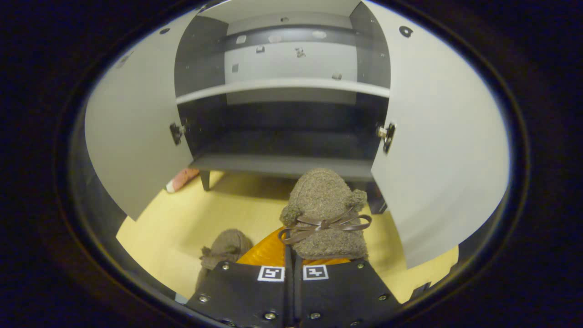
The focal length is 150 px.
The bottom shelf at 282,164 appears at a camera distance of 32.6 centimeters.
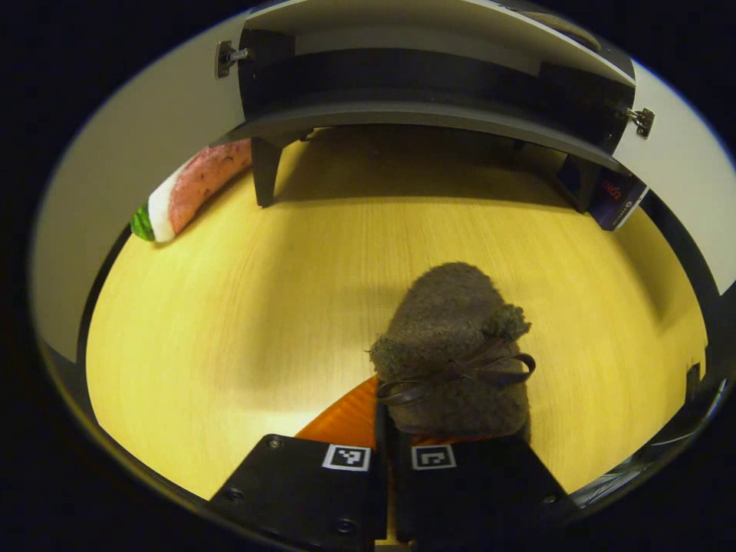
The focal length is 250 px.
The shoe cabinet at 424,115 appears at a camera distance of 17.4 centimeters.
